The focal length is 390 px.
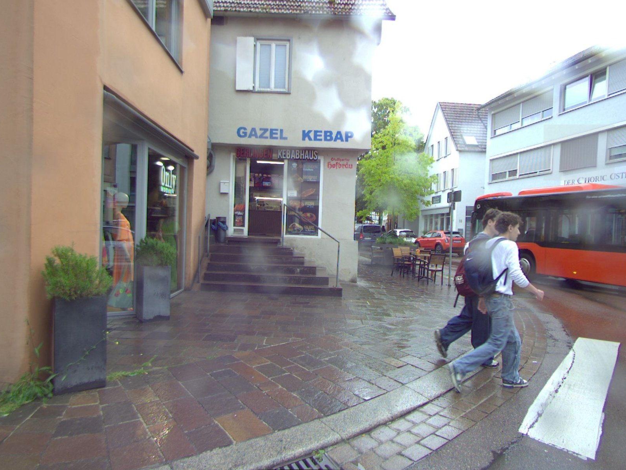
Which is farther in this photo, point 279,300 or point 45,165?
point 279,300

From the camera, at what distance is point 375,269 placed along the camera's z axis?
531 inches

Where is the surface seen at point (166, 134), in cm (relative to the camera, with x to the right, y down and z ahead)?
(-250, -163, 647)

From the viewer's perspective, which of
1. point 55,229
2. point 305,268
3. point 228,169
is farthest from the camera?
point 228,169

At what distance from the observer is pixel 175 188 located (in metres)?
8.18

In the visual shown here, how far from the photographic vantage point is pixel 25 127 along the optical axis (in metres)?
3.15

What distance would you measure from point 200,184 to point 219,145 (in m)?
1.95

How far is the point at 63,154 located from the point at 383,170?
14.1 metres

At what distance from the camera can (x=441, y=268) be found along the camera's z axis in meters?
4.24

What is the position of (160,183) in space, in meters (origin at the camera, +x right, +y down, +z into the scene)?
(-2.68, -0.86, 6.66)

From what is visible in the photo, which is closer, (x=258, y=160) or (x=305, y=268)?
(x=305, y=268)

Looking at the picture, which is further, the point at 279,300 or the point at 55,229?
the point at 279,300

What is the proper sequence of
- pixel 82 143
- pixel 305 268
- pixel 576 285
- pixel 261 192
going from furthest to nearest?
1. pixel 261 192
2. pixel 576 285
3. pixel 305 268
4. pixel 82 143

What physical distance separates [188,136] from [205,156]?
2.02 metres

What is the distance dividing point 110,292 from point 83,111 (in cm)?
277

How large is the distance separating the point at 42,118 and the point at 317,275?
5.98 metres

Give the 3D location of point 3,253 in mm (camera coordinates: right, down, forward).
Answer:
(-2634, 154, 3191)

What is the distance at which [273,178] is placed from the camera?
47.6ft

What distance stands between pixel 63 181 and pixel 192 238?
4612mm

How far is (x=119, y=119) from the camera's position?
517 centimetres

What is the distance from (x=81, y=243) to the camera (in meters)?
4.01

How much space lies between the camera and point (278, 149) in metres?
10.3

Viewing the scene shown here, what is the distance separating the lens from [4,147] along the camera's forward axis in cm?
316
